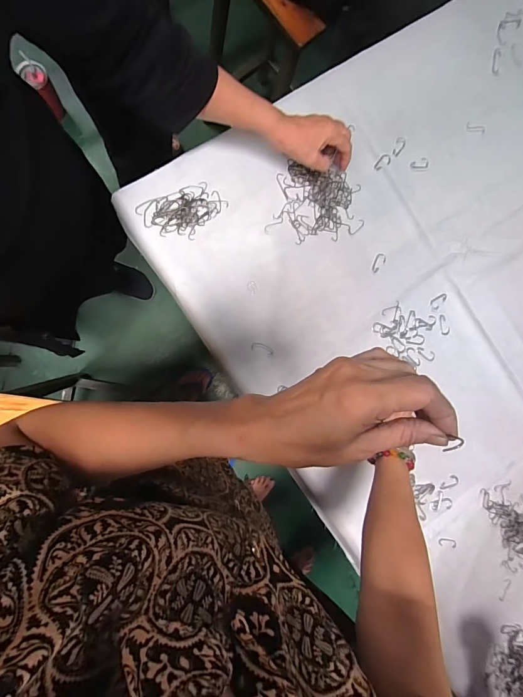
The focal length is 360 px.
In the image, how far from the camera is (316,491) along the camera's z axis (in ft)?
2.013

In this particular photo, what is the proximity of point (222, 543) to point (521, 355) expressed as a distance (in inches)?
25.61

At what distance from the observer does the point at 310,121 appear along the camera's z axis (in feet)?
1.688

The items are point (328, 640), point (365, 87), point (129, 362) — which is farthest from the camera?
point (129, 362)

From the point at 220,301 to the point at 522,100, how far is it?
2.173ft

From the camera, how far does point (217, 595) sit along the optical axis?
248 millimetres

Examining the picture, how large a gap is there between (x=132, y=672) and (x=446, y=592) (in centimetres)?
66.2

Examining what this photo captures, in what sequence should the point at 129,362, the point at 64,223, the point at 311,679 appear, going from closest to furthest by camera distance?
1. the point at 311,679
2. the point at 64,223
3. the point at 129,362

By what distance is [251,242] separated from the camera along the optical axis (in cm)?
59.2

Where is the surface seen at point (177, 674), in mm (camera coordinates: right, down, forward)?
(-39, 153, 168)

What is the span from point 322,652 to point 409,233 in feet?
1.968

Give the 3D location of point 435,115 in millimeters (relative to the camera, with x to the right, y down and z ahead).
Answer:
(310, -416, 638)

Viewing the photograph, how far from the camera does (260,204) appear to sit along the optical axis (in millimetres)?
592

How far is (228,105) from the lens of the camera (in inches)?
18.65

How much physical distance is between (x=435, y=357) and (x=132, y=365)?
1050 mm

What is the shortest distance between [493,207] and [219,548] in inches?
27.95

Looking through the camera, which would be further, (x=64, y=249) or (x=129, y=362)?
(x=129, y=362)

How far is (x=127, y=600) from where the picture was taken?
7.37 inches

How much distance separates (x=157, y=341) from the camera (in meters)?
1.337

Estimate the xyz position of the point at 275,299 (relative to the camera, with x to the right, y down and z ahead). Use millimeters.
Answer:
(24, -82, 599)

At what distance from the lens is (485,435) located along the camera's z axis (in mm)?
649

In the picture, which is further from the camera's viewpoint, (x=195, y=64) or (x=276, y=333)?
(x=276, y=333)

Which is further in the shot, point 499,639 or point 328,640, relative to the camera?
point 499,639
